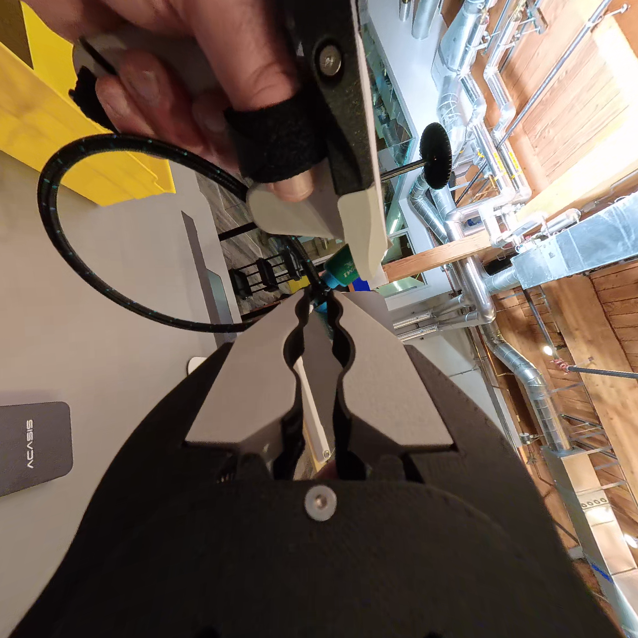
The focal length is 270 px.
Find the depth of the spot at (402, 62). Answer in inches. about 122.9in
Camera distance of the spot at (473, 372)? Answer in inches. about 176.9in
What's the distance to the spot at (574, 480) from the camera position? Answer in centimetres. about 270.3cm
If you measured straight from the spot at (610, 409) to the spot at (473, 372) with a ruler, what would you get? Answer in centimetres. about 194.5cm
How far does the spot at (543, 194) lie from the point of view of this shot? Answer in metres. about 2.268m
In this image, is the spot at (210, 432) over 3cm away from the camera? yes
